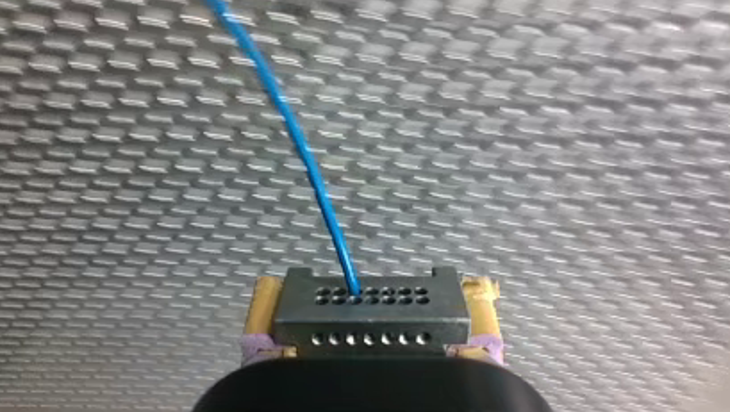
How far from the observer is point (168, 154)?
0.293 m

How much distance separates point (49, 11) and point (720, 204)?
353 millimetres

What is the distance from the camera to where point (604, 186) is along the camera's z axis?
290mm

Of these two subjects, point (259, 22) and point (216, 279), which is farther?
point (216, 279)

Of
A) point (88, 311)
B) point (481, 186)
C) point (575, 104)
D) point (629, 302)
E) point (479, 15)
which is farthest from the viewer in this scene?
point (88, 311)

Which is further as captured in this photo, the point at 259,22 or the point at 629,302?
the point at 629,302

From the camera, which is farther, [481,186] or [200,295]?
[200,295]

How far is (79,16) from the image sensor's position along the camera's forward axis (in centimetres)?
25.3

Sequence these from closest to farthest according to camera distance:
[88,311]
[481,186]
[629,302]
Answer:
[481,186] < [629,302] < [88,311]

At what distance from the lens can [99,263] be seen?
1.129ft

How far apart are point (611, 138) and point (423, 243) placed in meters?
0.116

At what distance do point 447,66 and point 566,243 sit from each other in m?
0.132

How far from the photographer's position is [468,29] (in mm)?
246

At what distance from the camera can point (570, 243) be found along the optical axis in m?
0.315

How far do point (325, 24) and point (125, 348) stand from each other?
0.286m

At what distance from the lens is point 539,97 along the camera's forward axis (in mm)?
263

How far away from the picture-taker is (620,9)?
23.7 cm

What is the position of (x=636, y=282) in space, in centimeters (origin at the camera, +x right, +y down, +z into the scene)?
(16.7, 4.7, 33.1)

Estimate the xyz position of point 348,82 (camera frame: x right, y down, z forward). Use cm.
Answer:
(-0.8, -6.0, 26.4)

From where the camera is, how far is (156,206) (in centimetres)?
31.5

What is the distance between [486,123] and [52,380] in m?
0.388

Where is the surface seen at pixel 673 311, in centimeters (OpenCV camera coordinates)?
(19.8, 6.8, 34.4)

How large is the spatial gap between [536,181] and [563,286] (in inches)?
3.30
